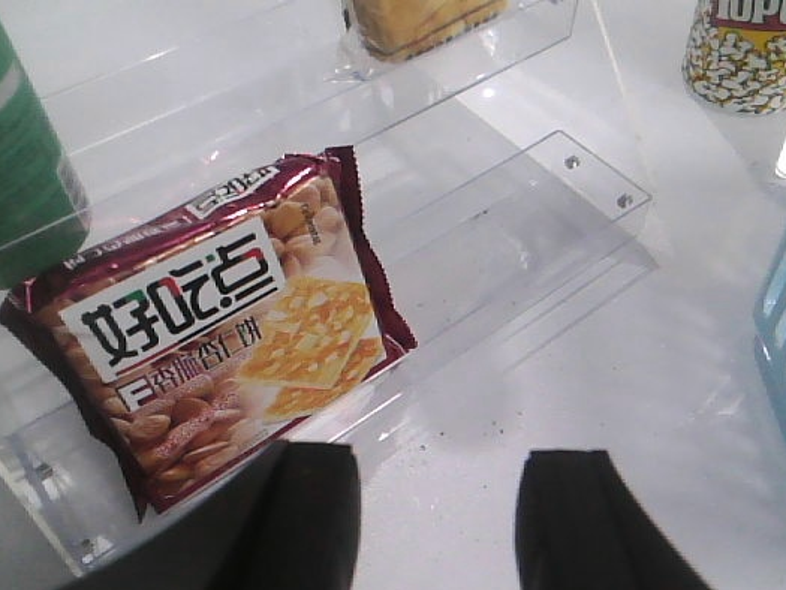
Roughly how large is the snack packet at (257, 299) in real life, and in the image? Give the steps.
Real size: about 13.4 cm
Edge pixels: (78, 405), (365, 236)
Apparent size = sqrt((365 - 78)^2 + (405 - 236)^2) = 333 px
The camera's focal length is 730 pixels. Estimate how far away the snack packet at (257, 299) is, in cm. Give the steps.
Depth = focal length * real size / apparent size = 730 * 13.4 / 333 = 29.4 cm
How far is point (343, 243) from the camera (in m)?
0.32
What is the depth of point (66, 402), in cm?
37.6
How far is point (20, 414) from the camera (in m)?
0.37
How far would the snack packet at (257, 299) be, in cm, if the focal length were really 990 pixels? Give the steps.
Depth = focal length * real size / apparent size = 990 * 13.4 / 333 = 39.8 cm
